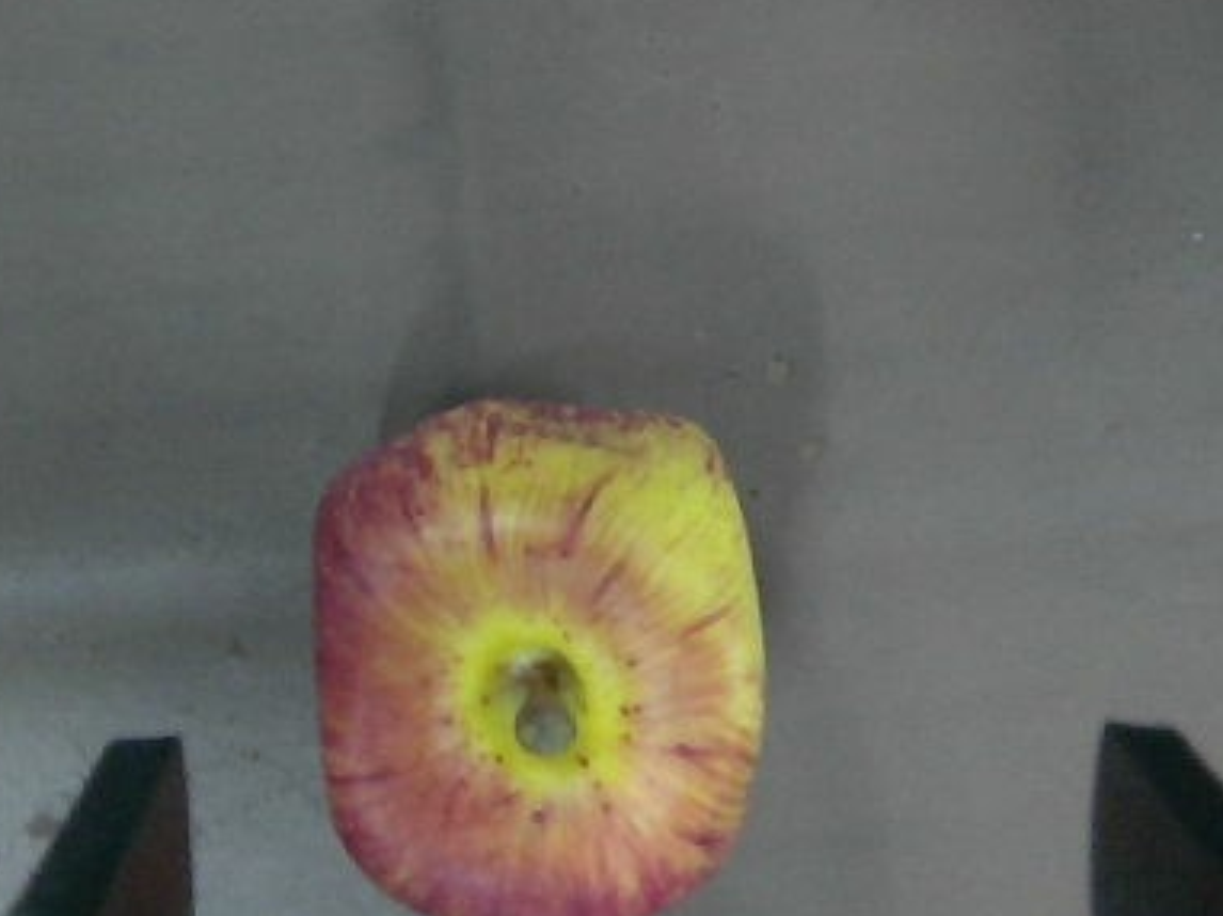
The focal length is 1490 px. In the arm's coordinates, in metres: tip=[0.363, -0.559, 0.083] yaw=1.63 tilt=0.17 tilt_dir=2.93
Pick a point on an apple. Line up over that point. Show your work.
Apple: pixel (539, 635)
Spot straight below the gripper: (617, 731)
Gap right in the image ≈ -0.008 m
Gap up in the image ≈ 0.012 m
Image right, in the arm's axes = (cos(yaw), sin(yaw)) = (cos(1.63), sin(1.63)) = (-0.059, 0.998)
Image up, in the arm's axes = (-sin(yaw), cos(yaw)) = (-0.998, -0.059)
Move = gap right · image right + gap up · image up = -0.008 · (-0.059, 0.998) + 0.012 · (-0.998, -0.059) = (-0.012, -0.009) m
Target = tip + move = (0.363, -0.559) + (-0.012, -0.009) = (0.351, -0.568) m
Length of the move = √((-0.012)² + (-0.009)²) = 0.015 m
Lined up before the move (within 0.02 m)? 0.015 < 0.02, so yes
